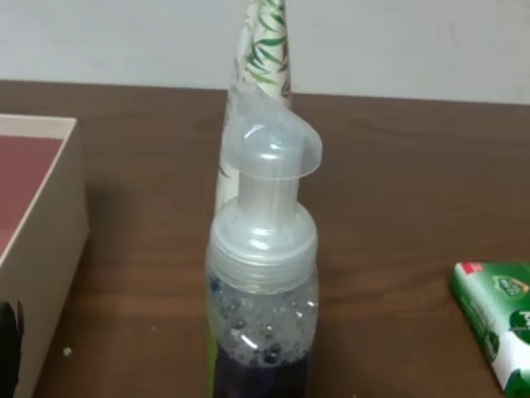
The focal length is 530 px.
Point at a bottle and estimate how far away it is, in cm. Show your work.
Pixel: (260, 258)
Edges: (207, 267), (313, 269)
Size in pixels = √((313 − 207)² + (269 − 267)²) = 106 px
True size ≈ 4.0 cm
Depth = focal length × true size / size in pixels = 530 × 4.0 / 106 = 20.0 cm
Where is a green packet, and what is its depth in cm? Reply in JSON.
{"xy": [504, 296], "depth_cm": 31.7}
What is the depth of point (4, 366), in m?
0.091
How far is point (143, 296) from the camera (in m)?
0.332
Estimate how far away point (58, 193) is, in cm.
29.0
